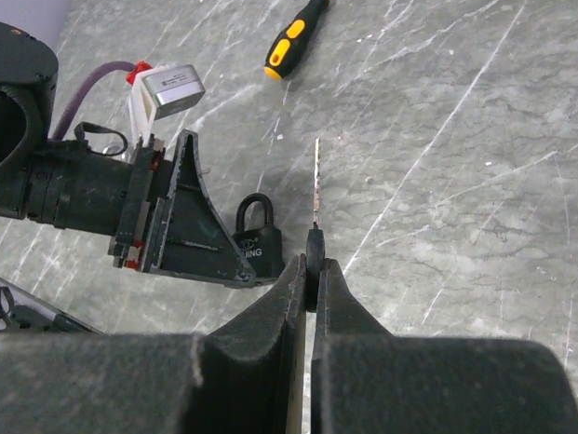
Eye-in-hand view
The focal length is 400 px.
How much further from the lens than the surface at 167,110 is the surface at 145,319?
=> 13.5 cm.
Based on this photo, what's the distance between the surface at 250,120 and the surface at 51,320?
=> 36.1 cm.
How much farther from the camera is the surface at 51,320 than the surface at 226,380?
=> 49.6 cm.
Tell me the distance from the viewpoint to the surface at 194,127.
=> 48.3 cm.
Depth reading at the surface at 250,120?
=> 43.9 cm.
